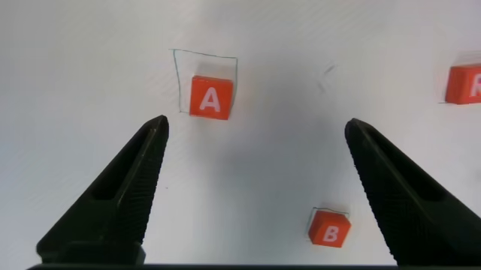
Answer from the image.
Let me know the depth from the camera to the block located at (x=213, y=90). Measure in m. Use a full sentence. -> Relative to the camera, the block located at (x=213, y=90) sits at a depth of 0.179 m.
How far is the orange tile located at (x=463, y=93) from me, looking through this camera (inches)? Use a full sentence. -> The range from the camera to the orange tile located at (x=463, y=93) is 7.5 in.
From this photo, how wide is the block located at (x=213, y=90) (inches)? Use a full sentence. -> The physical width of the block located at (x=213, y=90) comes out to 1.2 in.
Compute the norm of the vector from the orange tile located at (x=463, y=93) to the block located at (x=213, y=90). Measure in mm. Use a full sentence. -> The orange tile located at (x=463, y=93) and the block located at (x=213, y=90) sit about 198 mm from each other.
